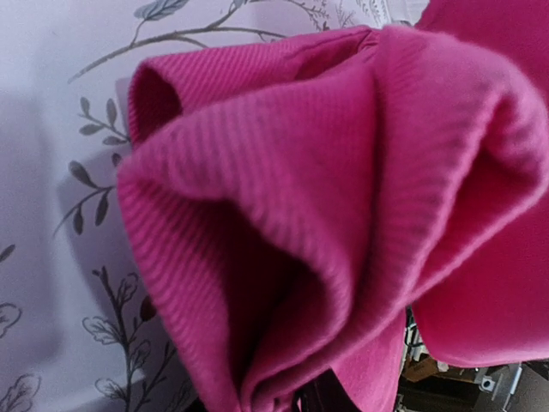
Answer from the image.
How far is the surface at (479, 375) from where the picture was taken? 69.4 centimeters
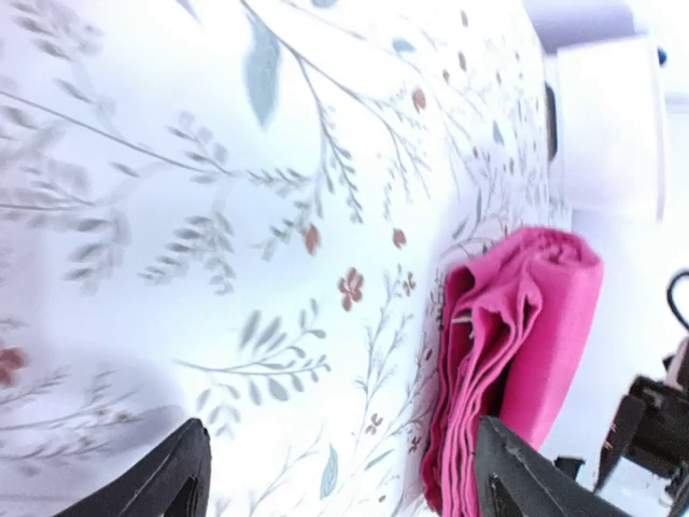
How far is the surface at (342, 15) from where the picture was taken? 13.1 centimeters
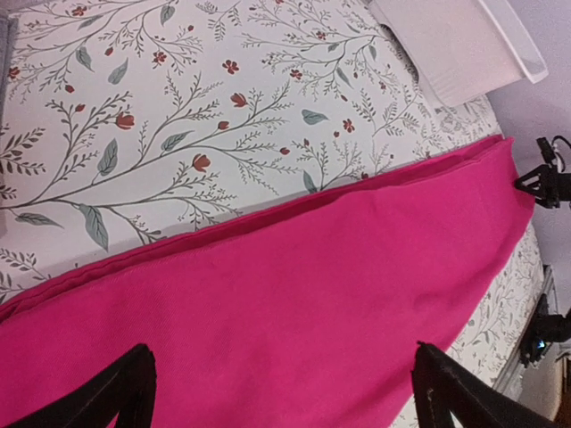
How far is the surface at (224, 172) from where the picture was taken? 24.9 centimeters
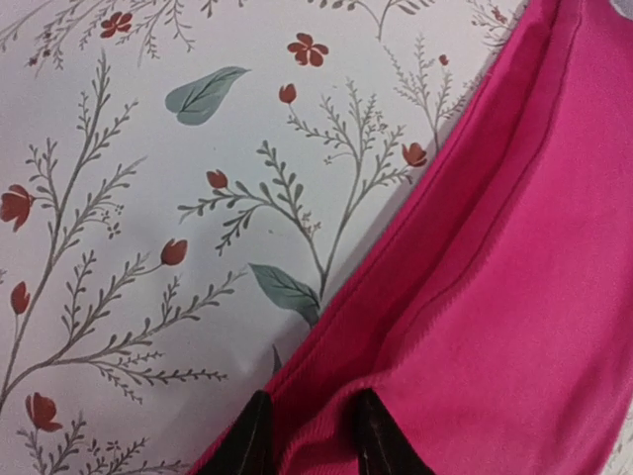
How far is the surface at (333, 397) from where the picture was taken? 9.4 centimeters
